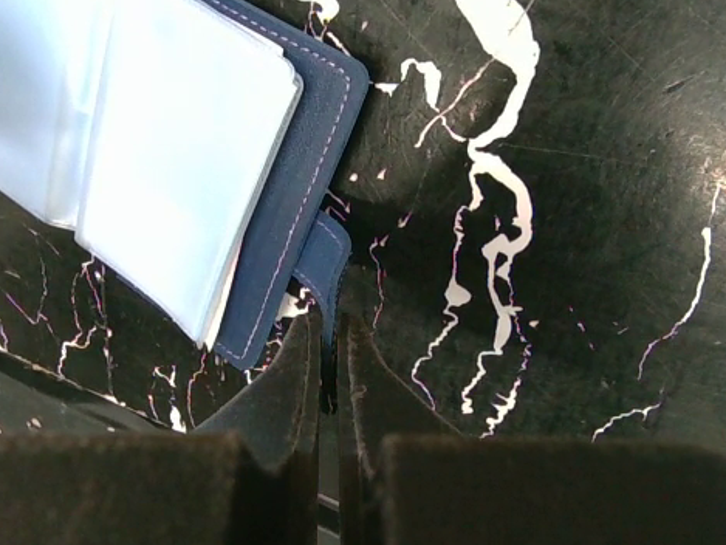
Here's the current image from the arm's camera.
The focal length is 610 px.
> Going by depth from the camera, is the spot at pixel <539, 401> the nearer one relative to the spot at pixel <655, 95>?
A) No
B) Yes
A) No
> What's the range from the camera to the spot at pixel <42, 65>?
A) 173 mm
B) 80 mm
A) 173 mm
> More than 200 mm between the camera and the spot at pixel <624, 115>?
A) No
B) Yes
A) No
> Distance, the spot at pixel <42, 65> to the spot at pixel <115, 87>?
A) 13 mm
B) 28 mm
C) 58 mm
B) 28 mm
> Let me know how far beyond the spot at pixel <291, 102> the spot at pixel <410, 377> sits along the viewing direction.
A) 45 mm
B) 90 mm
A) 45 mm
